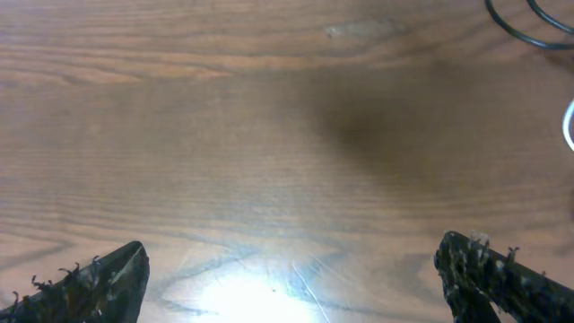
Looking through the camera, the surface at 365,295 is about 25.7 cm away.
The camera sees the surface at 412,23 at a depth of 29.9 cm.
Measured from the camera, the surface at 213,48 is 32.1 cm away.
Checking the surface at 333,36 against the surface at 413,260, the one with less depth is the surface at 413,260.
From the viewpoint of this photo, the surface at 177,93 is 31.7 cm away.
